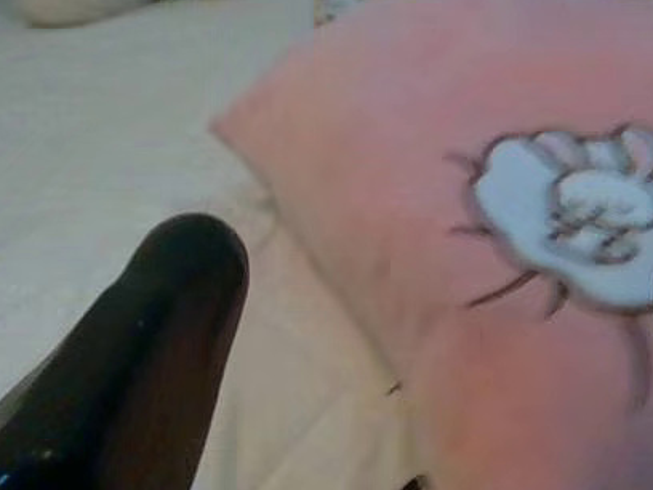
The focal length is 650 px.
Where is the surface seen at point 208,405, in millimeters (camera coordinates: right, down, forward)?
(-16, 22, 94)

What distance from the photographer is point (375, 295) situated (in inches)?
9.82

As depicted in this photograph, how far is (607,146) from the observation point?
0.720 ft

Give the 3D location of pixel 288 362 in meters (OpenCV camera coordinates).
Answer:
(-0.020, 0.064, 0.365)

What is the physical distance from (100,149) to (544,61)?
1.704ft

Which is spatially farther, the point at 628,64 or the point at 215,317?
the point at 628,64

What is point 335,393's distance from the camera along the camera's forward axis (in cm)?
33.8

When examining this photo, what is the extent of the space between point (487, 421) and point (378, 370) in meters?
0.159

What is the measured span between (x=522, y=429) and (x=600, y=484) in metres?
0.024

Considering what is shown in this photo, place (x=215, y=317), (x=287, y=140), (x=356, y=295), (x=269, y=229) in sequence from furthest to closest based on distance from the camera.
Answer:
1. (x=269, y=229)
2. (x=287, y=140)
3. (x=356, y=295)
4. (x=215, y=317)

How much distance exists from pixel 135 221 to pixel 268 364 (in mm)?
221

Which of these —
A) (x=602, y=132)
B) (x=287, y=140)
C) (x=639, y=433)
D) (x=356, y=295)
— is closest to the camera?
(x=639, y=433)

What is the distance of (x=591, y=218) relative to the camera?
0.664 ft

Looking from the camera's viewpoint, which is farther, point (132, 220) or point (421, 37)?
point (132, 220)

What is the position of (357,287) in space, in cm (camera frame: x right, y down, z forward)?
(1.3, 1.7, 27.1)

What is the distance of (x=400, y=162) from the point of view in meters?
0.249

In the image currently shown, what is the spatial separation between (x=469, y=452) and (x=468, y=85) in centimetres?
14.8

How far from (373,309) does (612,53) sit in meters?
0.143

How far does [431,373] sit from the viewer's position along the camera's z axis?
0.675ft

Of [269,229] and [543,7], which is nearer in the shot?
[543,7]

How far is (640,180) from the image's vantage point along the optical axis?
0.207m

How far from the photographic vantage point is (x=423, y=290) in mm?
213

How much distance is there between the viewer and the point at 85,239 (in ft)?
1.737
